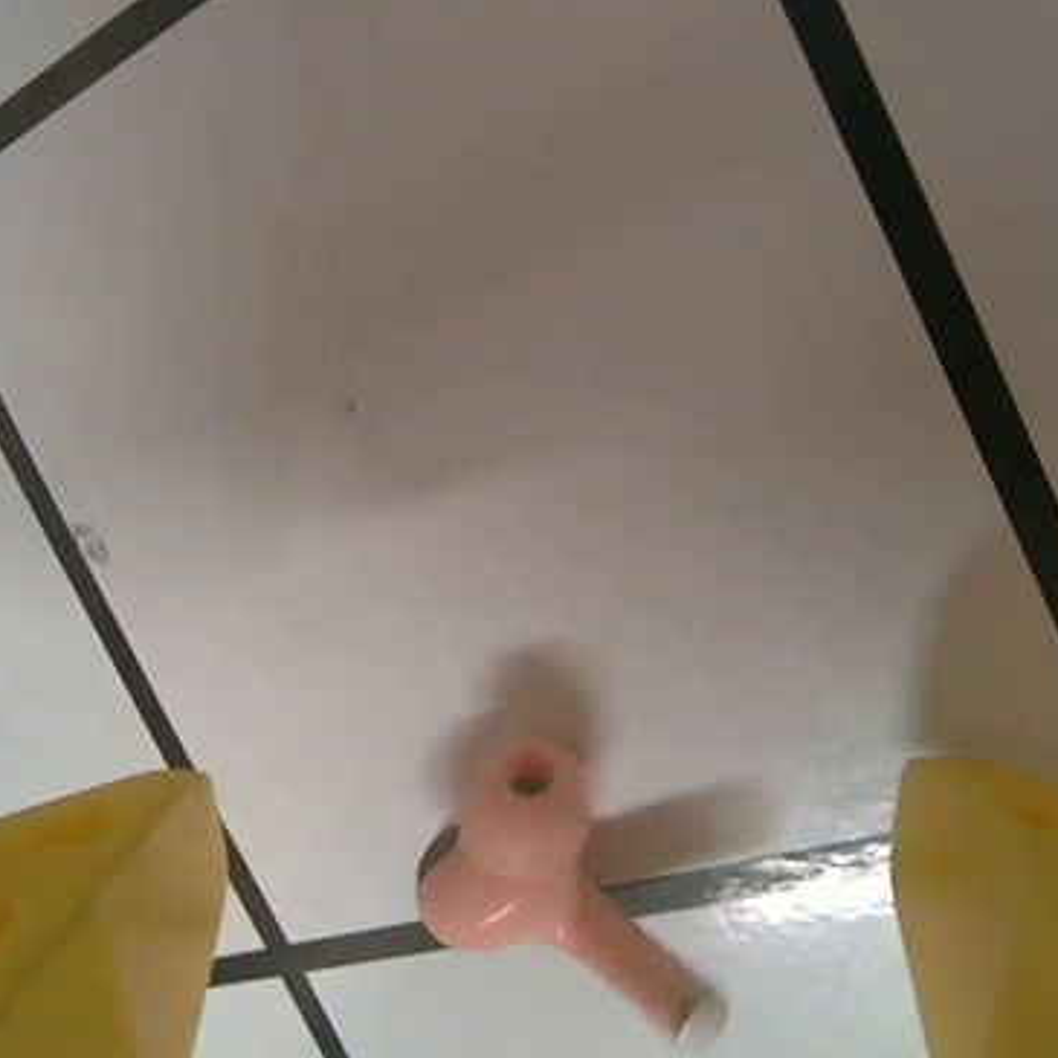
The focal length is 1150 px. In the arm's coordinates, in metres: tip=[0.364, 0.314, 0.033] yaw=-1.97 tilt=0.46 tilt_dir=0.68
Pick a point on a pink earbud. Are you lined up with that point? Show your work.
Pink earbud: at (531, 868)
Going straight down, the gripper lands at: (634, 709)
Error right in the picture ≈ -0.007 m
Error up in the picture ≈ -0.013 m
Picture right, in the arm's axes = (cos(yaw), sin(yaw)) = (cos(-1.97), sin(-1.97)) = (-0.389, -0.921)
Picture up, in the arm's axes = (-sin(yaw), cos(yaw)) = (0.921, -0.389)
Move = error right × picture right + error up × picture up = -0.007 × (-0.389, -0.921) + (-0.013) × (0.921, -0.389) = (-0.009, 0.012) m
Goal = tip + move = (0.364, 0.314) + (-0.009, 0.012) = (0.355, 0.326) m
Length of the move = √((-0.009)² + 0.012²) = 0.015 m
Lined up (within 0.02 m)? 0.015 < 0.02, so yes
